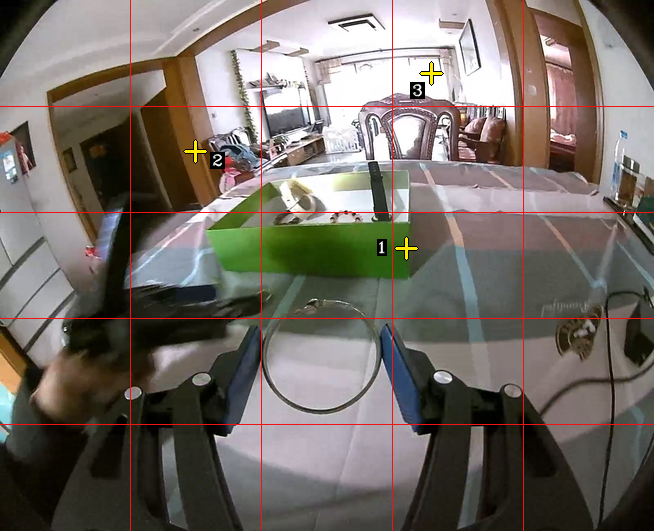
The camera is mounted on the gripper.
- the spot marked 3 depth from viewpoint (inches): 155
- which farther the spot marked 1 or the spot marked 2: spot marked 2
